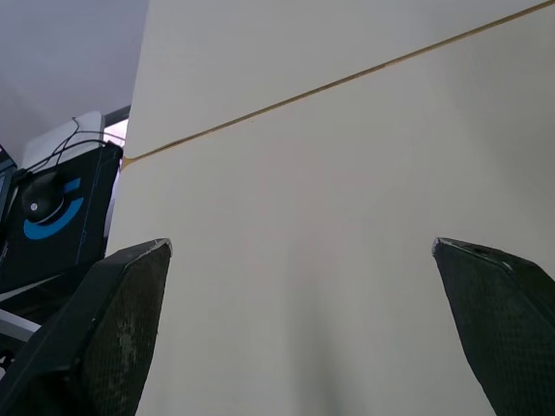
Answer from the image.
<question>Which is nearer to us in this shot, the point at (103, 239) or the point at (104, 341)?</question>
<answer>The point at (104, 341)</answer>
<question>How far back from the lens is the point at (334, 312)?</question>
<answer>Approx. 0.179 meters</answer>
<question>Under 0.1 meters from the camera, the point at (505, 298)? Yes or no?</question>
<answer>Yes</answer>
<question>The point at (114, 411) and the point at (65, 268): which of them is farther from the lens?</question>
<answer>The point at (65, 268)</answer>
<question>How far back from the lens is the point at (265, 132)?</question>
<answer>Approx. 0.270 meters</answer>
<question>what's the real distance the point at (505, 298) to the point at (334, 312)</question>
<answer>Approx. 0.113 meters</answer>
